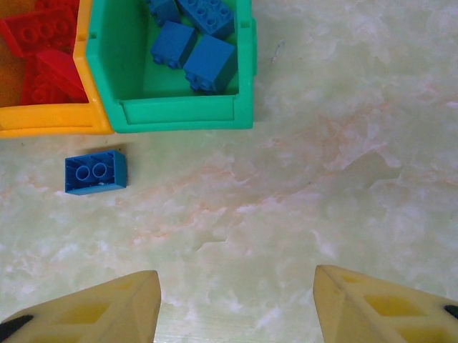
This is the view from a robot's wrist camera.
Operator: Suppose I flip the picture like a mirror. Where does the blue lego @ (x=101, y=171) land relative to the red lego @ (x=29, y=33): left or right?
Robot: Left
Operator: Bucketing x into two bins where bin 0 is the left half, which does the part of the orange bin @ (x=62, y=118) fall in, column 0 or column 1?
Robot: Column 0
Operator: Suppose a light puff of air blows the blue lego @ (x=101, y=171) slightly toward the camera's left. Do the blue lego @ (x=101, y=171) and the blue brick @ (x=210, y=67) end up further apart or closer together?
Robot: Further apart
Operator: If a horizontal line sweeps down the photo from its top edge, which would it touch first, the blue lego @ (x=101, y=171) or the red lego @ (x=29, y=33)?
Robot: The red lego
Operator: Suppose the blue brick @ (x=210, y=67) slid a tiny bit right within the picture. Would its on-screen distance from the red lego @ (x=29, y=33) grow?
Robot: Yes
